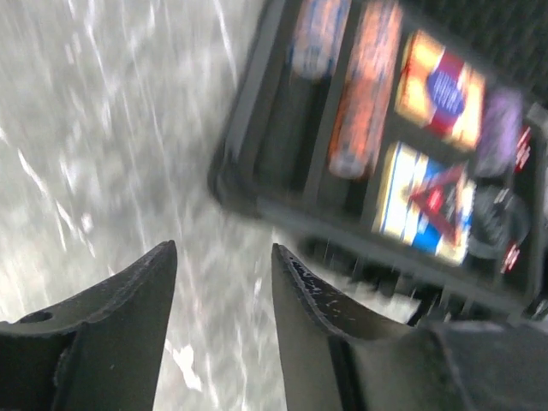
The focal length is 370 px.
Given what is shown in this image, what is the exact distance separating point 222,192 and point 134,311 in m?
0.169

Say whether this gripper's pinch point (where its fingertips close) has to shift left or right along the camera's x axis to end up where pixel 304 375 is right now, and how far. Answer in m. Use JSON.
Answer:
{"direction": "right", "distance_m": 0.027}

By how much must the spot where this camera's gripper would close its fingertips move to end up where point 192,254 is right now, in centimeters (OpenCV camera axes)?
(-4.3, 2.0, 13.7)

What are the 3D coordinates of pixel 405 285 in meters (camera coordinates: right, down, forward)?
(0.111, 0.068, 0.326)

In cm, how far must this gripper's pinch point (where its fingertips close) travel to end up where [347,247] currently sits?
14.7

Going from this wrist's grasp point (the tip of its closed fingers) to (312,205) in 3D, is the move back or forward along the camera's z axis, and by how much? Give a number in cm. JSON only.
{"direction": "forward", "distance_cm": 11.5}

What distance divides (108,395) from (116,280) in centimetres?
3.5

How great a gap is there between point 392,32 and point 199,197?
7.96 inches

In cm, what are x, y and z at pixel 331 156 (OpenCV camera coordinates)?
(4.2, -3.6, 27.8)

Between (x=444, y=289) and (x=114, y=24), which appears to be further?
(x=444, y=289)

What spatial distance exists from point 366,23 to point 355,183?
130 millimetres

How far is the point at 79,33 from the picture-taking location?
256mm

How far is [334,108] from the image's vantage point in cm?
28.3

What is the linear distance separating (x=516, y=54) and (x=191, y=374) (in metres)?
0.426

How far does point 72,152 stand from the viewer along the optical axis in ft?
0.817

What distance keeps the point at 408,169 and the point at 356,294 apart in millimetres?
129

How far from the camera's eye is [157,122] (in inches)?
11.00

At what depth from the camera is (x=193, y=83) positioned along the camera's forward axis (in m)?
0.295

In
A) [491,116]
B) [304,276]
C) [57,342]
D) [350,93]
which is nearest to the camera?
[57,342]

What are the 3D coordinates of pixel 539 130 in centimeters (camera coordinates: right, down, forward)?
(27.9, -7.9, 41.6)

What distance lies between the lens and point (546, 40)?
0.383 metres

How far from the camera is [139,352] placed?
89 mm

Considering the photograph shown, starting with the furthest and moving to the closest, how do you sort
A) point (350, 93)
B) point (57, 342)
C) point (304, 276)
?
point (350, 93), point (304, 276), point (57, 342)

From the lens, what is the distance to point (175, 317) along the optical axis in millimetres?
275

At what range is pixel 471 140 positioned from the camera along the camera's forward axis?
34.5 cm

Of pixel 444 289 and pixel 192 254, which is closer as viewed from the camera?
pixel 192 254
